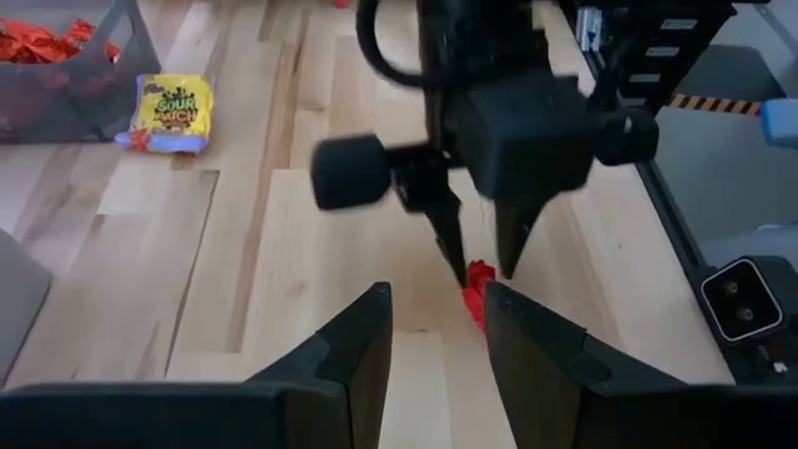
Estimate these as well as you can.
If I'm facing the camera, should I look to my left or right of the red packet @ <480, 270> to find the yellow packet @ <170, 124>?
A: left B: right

B: right

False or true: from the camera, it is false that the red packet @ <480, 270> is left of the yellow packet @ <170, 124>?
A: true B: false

A: true

